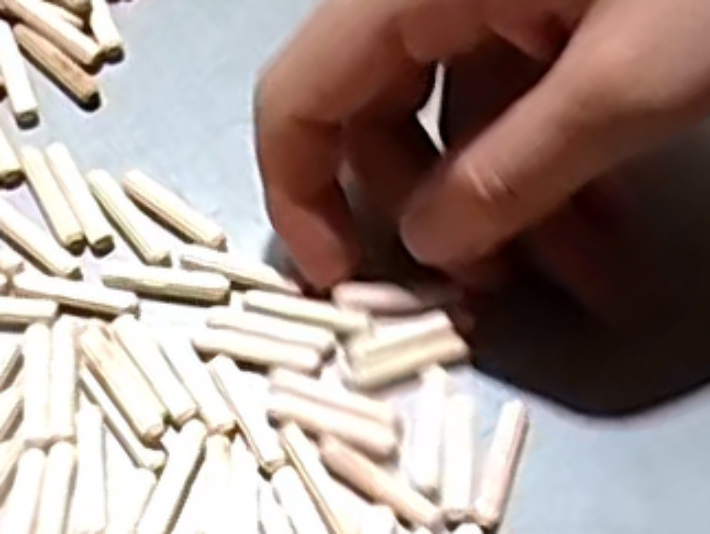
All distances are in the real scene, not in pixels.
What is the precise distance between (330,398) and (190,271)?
4.5cm

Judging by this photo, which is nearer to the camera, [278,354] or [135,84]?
[278,354]

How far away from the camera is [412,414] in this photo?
273mm

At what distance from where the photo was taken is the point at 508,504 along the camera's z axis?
0.867ft

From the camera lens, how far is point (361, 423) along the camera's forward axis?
26.9 cm

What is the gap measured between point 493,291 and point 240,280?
0.057 metres

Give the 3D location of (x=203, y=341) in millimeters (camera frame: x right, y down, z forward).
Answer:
(-34, 17, 277)

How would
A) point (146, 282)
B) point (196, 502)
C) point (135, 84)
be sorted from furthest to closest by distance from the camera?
point (135, 84) > point (146, 282) > point (196, 502)

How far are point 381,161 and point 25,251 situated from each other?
0.277 ft

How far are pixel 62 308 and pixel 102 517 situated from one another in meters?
0.050

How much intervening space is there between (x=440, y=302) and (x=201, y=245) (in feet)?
0.186

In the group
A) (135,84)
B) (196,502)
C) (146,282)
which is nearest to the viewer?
(196,502)

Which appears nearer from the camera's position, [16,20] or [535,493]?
[535,493]

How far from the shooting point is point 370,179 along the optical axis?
284 millimetres

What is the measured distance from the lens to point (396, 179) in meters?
0.282

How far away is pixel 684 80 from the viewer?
0.734ft

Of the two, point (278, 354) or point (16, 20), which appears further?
point (16, 20)

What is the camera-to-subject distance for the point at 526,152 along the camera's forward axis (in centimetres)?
24.0

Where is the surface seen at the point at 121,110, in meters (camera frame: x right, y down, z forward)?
(-0.058, -0.039, 0.311)

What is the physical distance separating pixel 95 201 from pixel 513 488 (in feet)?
0.382

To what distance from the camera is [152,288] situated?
284 millimetres

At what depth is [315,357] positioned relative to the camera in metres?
0.277

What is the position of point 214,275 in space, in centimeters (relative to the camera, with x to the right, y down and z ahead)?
(-3.2, 0.2, 28.6)
